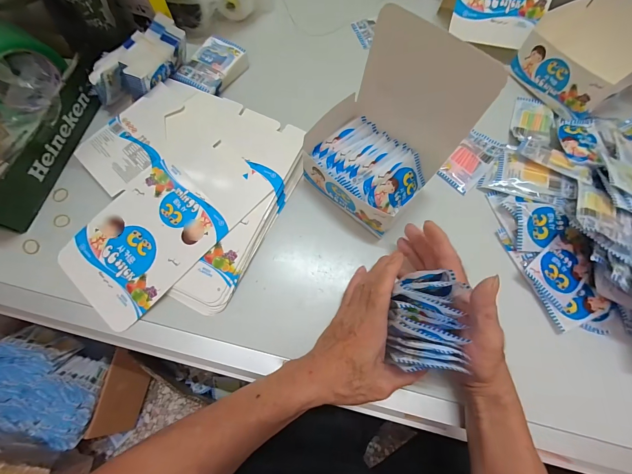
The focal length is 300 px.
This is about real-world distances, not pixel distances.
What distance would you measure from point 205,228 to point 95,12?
0.319 metres

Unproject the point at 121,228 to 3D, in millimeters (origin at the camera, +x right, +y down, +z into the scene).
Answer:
(-246, -11, 377)

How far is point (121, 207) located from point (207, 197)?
0.109 metres

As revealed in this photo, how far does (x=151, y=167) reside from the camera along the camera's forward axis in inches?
15.51

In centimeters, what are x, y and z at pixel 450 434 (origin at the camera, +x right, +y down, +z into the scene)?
(16.8, 24.8, 37.3)

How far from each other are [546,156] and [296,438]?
0.548 meters

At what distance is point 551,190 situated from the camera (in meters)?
0.401

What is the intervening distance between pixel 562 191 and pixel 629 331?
0.626 ft

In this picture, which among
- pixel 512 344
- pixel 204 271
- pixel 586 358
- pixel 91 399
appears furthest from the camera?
pixel 91 399

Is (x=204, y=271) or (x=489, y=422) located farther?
(x=204, y=271)

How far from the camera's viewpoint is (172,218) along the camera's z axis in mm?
377

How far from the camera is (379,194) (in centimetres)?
37.8

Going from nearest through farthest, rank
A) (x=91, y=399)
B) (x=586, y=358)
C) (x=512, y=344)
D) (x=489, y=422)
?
1. (x=489, y=422)
2. (x=586, y=358)
3. (x=512, y=344)
4. (x=91, y=399)

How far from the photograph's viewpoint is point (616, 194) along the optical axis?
358 mm

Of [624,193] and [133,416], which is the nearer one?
[624,193]

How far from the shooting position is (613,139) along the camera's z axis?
16.72 inches

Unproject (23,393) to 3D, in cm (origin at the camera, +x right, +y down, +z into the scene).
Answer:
(-70.0, 37.6, 71.4)

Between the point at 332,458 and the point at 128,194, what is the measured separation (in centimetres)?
47.4

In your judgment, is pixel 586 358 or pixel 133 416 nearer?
pixel 586 358

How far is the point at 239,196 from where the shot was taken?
1.253 ft

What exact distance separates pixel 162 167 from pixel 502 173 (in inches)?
18.30

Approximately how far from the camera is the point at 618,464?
0.445 metres

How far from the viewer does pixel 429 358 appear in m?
0.270
